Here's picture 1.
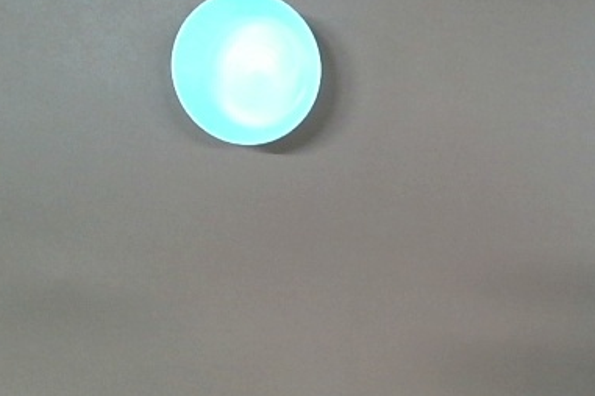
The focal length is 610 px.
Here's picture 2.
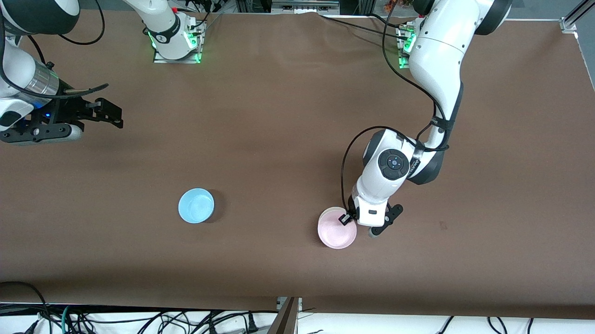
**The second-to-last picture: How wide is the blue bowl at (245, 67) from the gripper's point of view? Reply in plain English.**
The real width of the blue bowl at (245, 67) is roughly 12 cm.

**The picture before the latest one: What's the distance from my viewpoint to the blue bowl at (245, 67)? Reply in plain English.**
The range from the camera to the blue bowl at (245, 67) is 52 cm.

